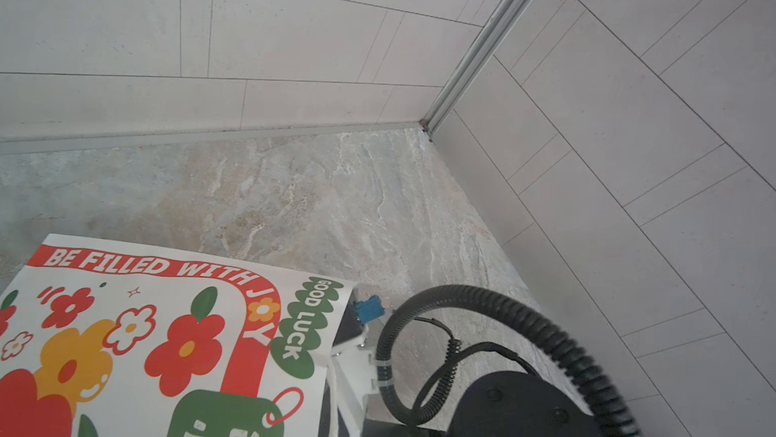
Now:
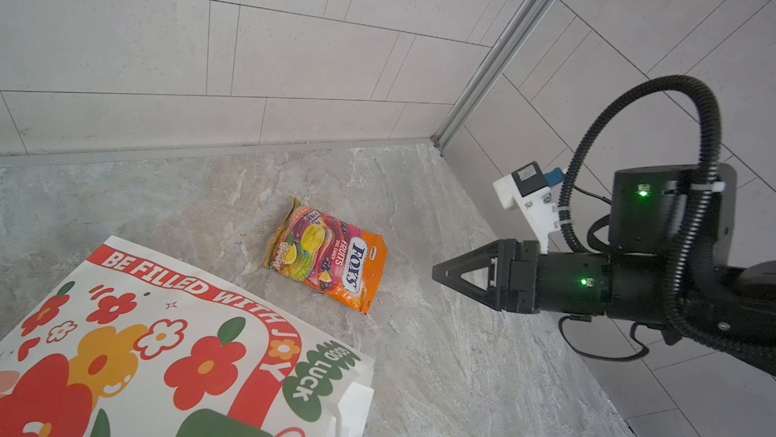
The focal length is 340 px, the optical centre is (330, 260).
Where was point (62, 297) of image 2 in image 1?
[7, 309]
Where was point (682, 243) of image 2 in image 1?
moved
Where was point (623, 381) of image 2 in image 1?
[608, 368]
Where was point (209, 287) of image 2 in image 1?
moved
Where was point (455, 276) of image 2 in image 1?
moved
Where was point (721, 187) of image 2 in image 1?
moved
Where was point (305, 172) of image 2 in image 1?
[290, 159]
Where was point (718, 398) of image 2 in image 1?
[699, 384]
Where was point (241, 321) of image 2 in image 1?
moved
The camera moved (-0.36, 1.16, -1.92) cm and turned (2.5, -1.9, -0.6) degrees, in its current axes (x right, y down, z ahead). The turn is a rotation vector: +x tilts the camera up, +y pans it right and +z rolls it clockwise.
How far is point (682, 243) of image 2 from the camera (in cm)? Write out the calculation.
Match in image 1: it moved, so can't triangulate
Depth by eye ≈ 25.3 cm
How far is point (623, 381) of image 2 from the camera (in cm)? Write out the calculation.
Match in image 1: (608, 368)
Lens distortion: small, but non-square pixels can throw off triangulation
Depth by eye ≈ 60.1 cm
